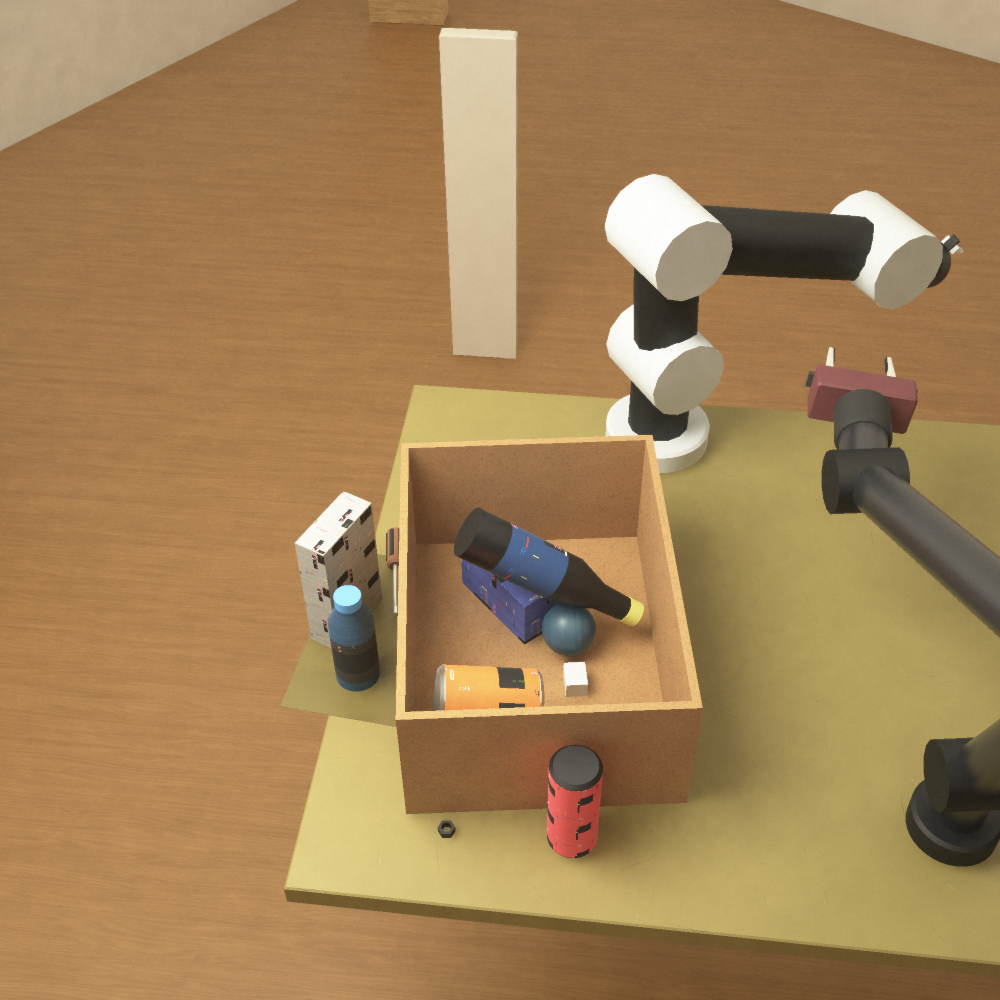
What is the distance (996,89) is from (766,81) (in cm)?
70.4

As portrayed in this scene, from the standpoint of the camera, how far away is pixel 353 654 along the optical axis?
1.457 metres

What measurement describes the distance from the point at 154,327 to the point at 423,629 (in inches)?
75.19

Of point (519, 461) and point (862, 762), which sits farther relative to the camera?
point (519, 461)

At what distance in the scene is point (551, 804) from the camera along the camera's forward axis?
1.301 metres

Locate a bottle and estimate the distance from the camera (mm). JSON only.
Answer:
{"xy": [353, 641], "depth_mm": 1441}

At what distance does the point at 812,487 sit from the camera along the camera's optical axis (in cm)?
173.7

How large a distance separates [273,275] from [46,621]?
3.924 ft

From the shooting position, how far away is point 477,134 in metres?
2.707

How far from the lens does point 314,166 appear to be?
147.72 inches

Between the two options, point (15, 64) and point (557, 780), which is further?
point (15, 64)

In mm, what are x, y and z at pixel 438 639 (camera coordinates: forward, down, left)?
(1555, 166, 73)

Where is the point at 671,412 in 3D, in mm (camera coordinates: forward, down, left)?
(1689, -113, -222)

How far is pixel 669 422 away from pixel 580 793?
625mm

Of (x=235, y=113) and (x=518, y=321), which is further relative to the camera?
(x=235, y=113)

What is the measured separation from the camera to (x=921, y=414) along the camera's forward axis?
116.59 inches

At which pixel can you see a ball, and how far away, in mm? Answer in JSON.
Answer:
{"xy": [568, 630], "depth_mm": 1492}

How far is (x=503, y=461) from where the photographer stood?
5.148 ft

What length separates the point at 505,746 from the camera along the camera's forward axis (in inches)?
51.54
